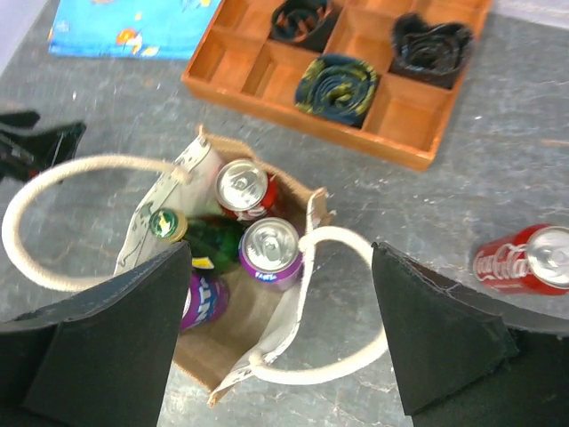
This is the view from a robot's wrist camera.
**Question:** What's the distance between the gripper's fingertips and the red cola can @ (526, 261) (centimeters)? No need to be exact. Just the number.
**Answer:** 26

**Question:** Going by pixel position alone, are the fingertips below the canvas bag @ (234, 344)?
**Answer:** No.

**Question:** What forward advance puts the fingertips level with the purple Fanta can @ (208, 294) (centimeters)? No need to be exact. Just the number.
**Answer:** 8

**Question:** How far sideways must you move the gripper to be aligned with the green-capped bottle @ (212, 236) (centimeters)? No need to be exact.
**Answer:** 7 to the left

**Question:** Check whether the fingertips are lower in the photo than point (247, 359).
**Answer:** No.

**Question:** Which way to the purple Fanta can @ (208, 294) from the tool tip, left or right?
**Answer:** left

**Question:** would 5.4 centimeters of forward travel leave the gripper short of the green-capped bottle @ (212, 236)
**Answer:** Yes.

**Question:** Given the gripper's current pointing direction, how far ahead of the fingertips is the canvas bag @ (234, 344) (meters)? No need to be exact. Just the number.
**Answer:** 0.06

